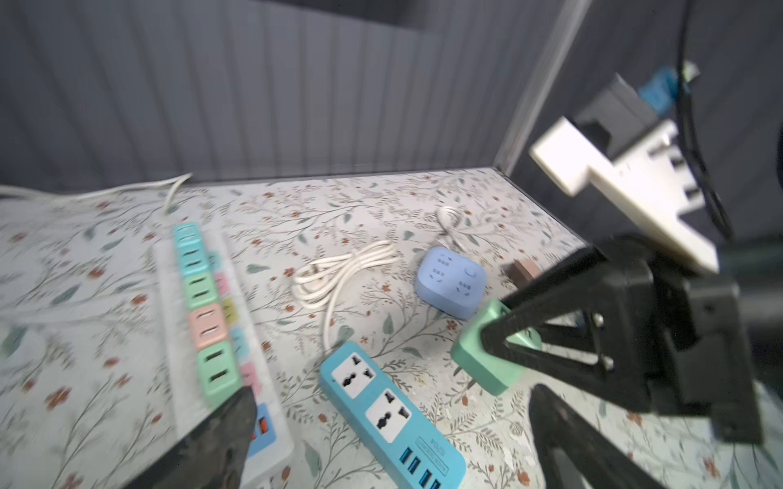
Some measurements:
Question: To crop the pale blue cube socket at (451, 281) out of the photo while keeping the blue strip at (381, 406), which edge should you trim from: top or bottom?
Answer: Top

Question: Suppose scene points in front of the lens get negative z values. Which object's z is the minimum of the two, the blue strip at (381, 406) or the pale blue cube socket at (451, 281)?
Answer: The pale blue cube socket

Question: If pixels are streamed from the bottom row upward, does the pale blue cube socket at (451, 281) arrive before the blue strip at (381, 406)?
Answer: No

